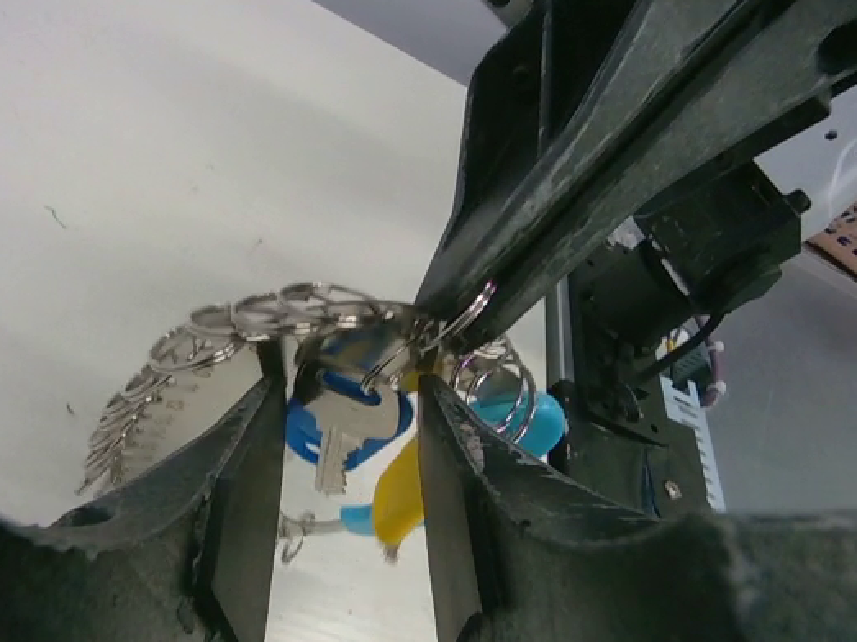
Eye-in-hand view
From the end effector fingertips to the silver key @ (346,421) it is 0.8 centimeters.
